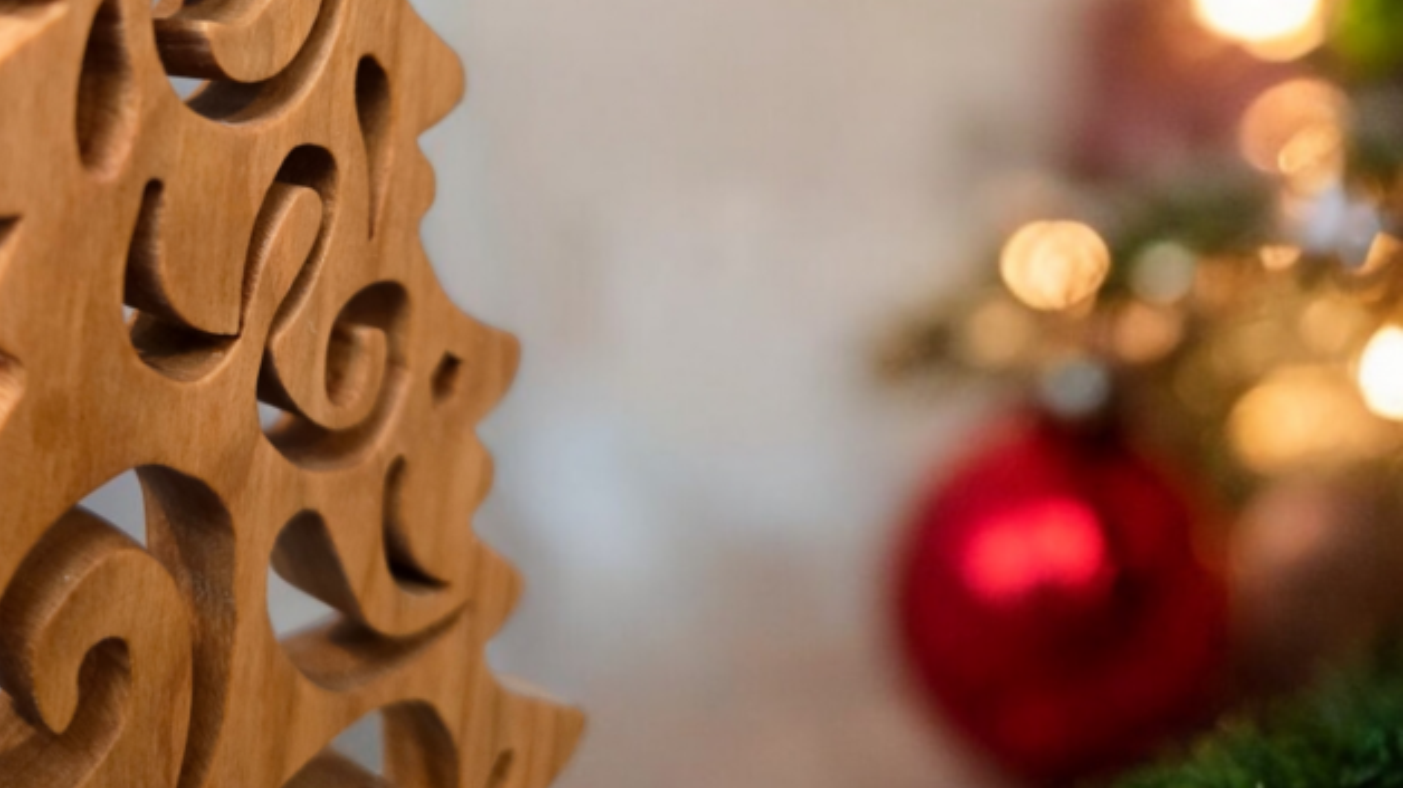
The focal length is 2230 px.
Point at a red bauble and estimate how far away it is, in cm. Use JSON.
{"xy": [1064, 603], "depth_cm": 37.0}
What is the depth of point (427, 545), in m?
0.265
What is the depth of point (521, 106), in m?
0.414
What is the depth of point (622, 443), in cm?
42.4
